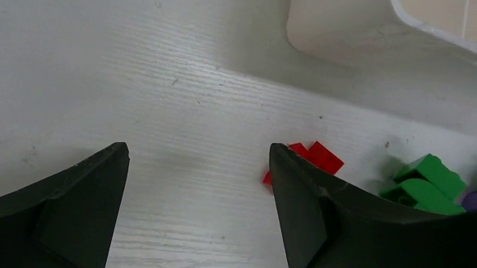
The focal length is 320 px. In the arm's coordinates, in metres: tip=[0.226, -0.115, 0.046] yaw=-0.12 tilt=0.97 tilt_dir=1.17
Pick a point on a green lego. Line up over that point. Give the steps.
Green lego: pixel (428, 168)
Going straight down, the gripper lands at: (178, 144)
Error right in the picture ≈ 0.181 m
Error up in the picture ≈ -0.022 m
Picture right, in the arm's axes = (cos(yaw), sin(yaw)) = (cos(-0.12), sin(-0.12)) = (0.993, -0.120)
Picture up, in the arm's axes = (-sin(yaw), cos(yaw)) = (0.120, 0.993)
Move = error right × picture right + error up × picture up = 0.181 × (0.993, -0.120) + (-0.022) × (0.120, 0.993) = (0.177, -0.044) m
New position = tip + move = (0.226, -0.115) + (0.177, -0.044) = (0.403, -0.159) m
Length of the move = √(0.177² + (-0.044)²) = 0.182 m
Lined up before the move (within 0.02 m)? 0.182 ≥ 0.02, so no
